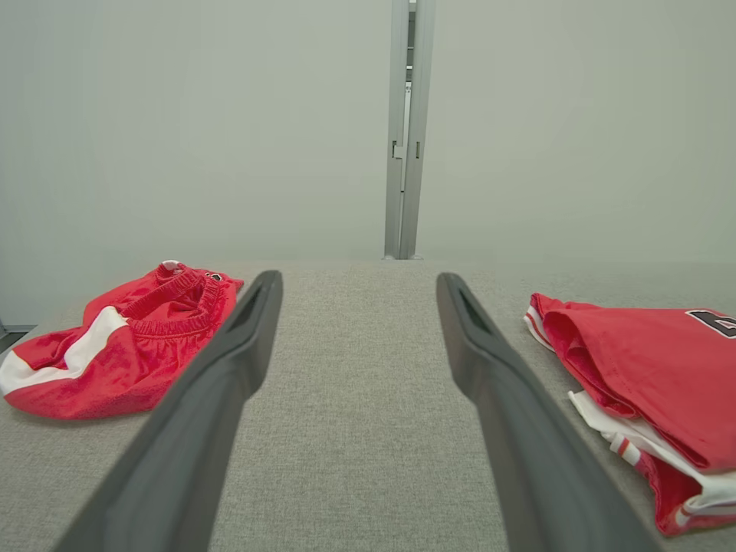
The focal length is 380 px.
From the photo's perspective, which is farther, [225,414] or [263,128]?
[263,128]

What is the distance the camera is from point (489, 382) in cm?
8.0

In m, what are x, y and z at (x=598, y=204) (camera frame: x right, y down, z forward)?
(0.527, -0.165, 0.873)

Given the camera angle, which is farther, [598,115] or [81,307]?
[598,115]

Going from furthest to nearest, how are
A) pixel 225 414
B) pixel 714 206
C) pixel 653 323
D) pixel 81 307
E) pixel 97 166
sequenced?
pixel 714 206
pixel 97 166
pixel 81 307
pixel 653 323
pixel 225 414

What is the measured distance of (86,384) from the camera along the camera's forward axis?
10.94 inches

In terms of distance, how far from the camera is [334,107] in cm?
74.2

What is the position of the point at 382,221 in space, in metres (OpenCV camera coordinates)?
(0.034, -0.126, 0.858)

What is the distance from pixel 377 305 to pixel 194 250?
1.989 ft

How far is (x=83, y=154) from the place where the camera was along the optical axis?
0.738 metres

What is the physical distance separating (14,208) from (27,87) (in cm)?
27.6

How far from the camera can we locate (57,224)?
2.620 feet

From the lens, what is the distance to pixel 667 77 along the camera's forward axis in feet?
2.492

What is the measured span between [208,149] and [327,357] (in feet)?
2.022

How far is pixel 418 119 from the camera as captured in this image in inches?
30.10

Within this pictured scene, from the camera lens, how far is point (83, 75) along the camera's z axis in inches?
26.58

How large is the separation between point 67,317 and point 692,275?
0.811m

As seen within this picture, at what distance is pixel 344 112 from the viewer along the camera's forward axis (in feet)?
2.454

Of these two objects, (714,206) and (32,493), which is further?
(714,206)

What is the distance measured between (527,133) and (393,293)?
22.16 inches

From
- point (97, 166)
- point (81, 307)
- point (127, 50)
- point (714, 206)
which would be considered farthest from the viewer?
point (714, 206)

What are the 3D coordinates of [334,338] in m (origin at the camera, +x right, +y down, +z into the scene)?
(-0.032, 0.060, 0.363)

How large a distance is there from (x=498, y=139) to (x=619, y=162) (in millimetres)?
284
